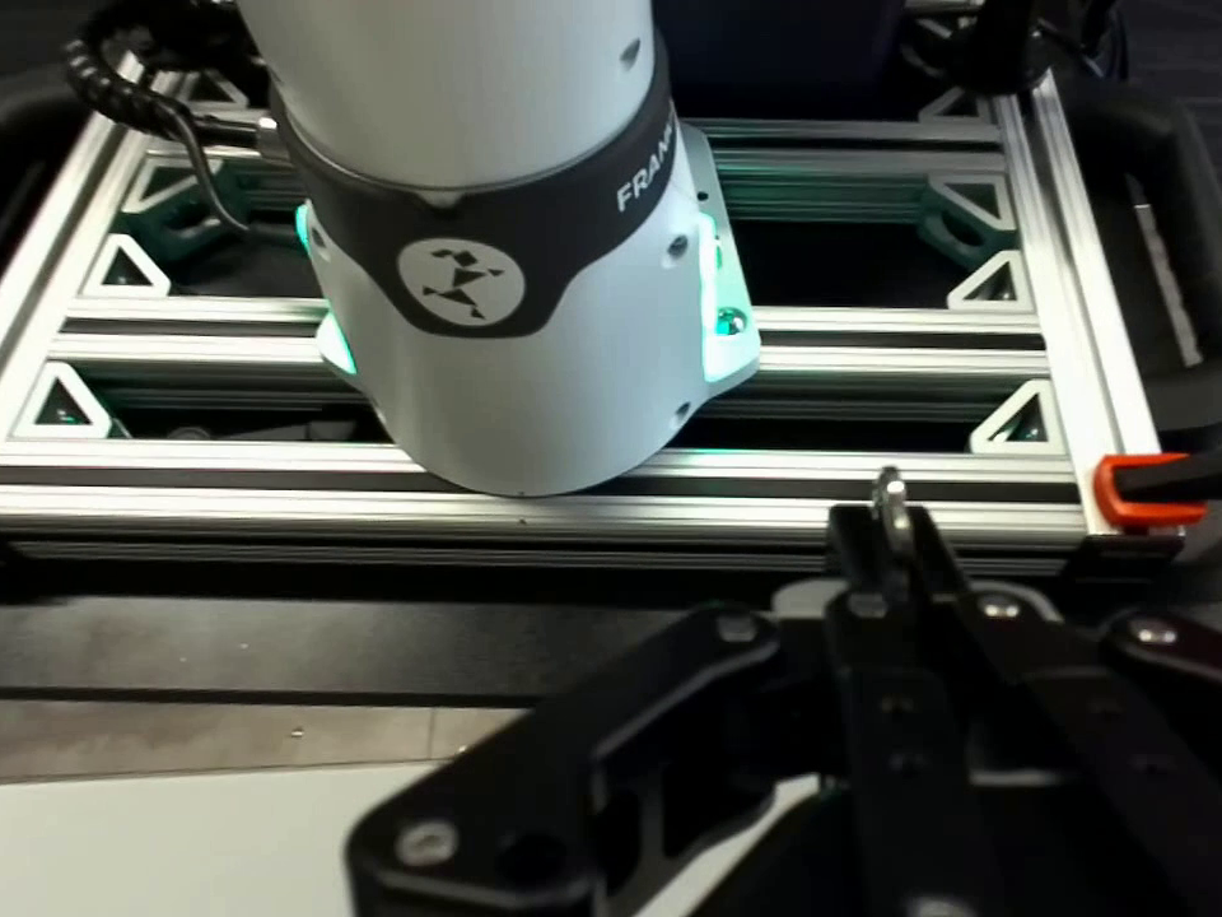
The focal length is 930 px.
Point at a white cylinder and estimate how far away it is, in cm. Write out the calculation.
Position in the image: (452, 93)
Edge pixels: (281, 94), (644, 94)
Size in the image = 644 − 281 = 363 px
Actual size ≈ 9.7 cm
Depth = focal length × actual size ÷ size in the image = 930 × 9.7 ÷ 363 = 24.9 cm
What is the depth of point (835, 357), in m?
0.404
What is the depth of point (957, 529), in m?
0.361
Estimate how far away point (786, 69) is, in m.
0.490
